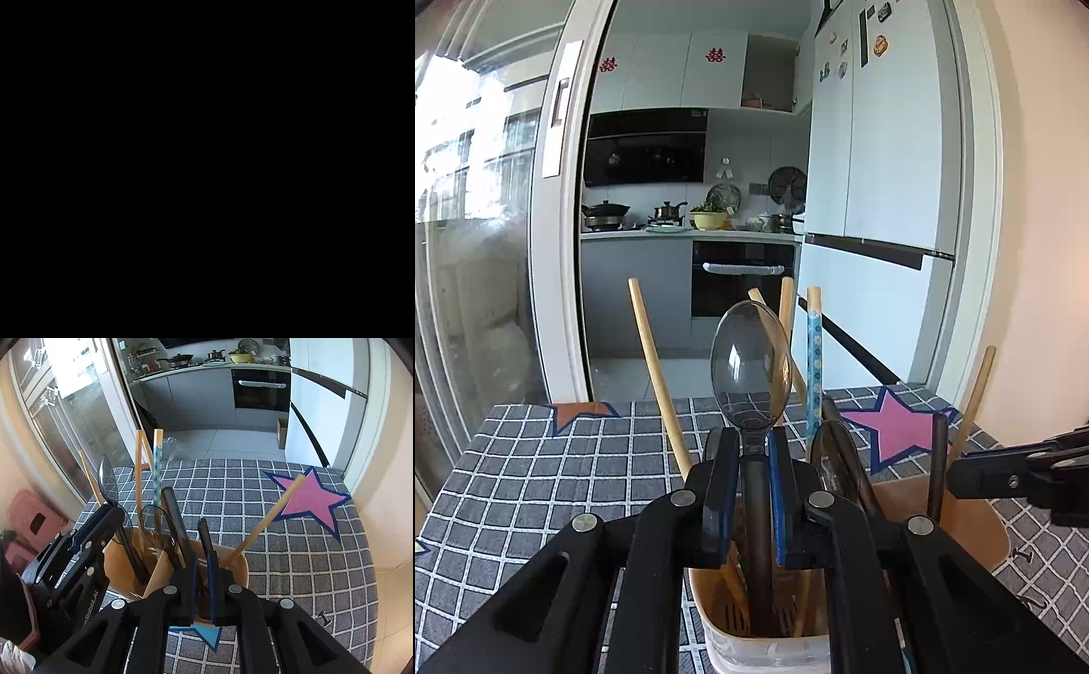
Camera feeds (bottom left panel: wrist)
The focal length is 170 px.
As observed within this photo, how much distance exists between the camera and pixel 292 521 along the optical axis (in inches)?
12.19

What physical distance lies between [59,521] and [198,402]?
1783mm

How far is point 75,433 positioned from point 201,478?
1.782 feet

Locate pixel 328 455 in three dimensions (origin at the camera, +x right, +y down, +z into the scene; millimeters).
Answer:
(426, -183, 460)

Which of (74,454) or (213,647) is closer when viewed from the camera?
(213,647)

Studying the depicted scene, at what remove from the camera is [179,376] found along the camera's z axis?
4.514 ft

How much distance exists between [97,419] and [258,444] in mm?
1417

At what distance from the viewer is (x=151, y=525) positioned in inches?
6.40

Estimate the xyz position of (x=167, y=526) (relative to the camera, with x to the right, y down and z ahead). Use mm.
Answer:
(-38, 20, 163)

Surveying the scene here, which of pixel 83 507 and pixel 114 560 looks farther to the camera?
pixel 83 507

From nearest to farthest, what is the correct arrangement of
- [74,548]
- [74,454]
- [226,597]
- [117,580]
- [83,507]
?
[226,597], [74,548], [117,580], [74,454], [83,507]

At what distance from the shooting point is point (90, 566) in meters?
0.098

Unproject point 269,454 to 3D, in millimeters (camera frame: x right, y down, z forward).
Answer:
(572, -477, 1414)

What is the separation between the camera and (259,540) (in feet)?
0.967

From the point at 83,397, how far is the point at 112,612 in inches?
25.25

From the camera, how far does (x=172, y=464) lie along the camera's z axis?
48.6cm

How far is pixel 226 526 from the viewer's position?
12.78 inches

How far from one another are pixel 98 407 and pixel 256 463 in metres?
0.558

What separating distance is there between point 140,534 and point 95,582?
0.328ft

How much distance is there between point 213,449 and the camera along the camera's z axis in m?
1.551

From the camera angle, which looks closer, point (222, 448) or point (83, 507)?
point (83, 507)

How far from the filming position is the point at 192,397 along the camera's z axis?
1554 millimetres

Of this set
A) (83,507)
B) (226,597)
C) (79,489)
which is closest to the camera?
(226,597)
